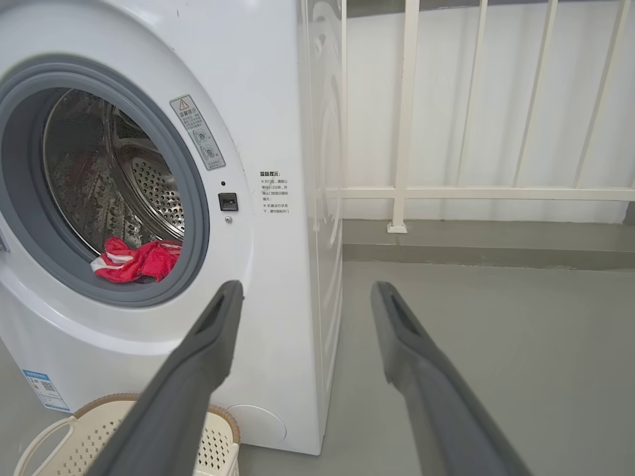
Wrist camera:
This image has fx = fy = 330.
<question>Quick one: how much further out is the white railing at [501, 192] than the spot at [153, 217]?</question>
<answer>Approximately 14.4 inches</answer>
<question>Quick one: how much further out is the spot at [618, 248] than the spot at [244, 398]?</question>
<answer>Approximately 23.5 inches</answer>
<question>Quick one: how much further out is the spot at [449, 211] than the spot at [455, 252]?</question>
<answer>Approximately 7.6 inches</answer>
